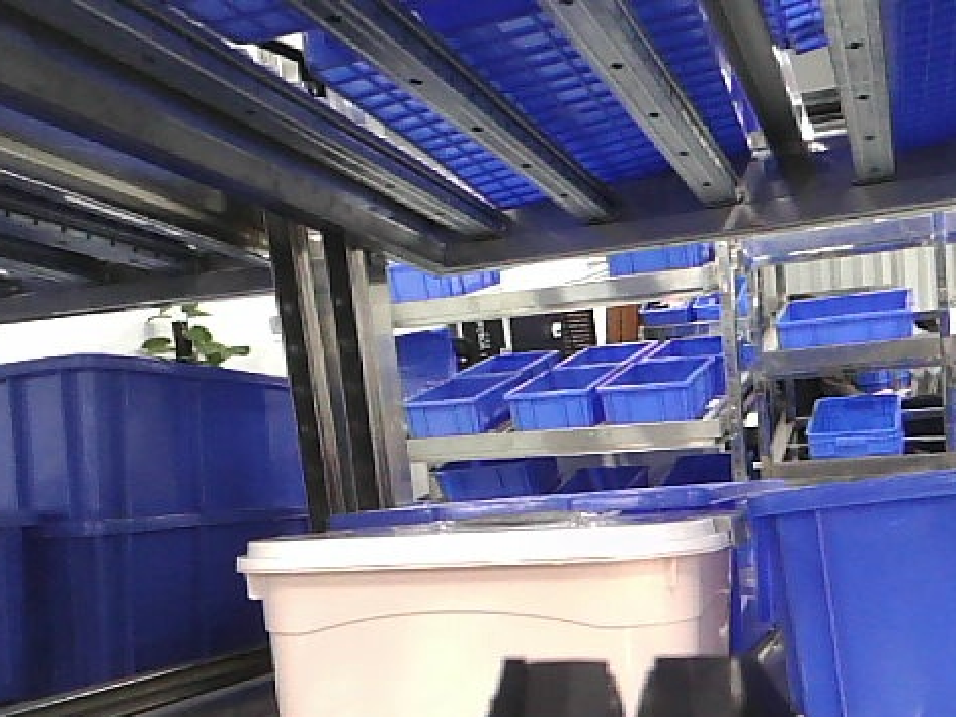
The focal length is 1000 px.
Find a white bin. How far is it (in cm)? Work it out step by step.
Pixel: (481, 630)
Edge pixels: (276, 667), (730, 614)
Apparent span = √((730 − 276)² + (667 − 614)²) = 457 px
True span ≈ 29.1 cm
Depth = focal length × true span / apparent span = 1000 × 29.1 / 457 = 63.7 cm
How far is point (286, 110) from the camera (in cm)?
82.3
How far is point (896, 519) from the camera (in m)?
0.63
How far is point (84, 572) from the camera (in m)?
0.94
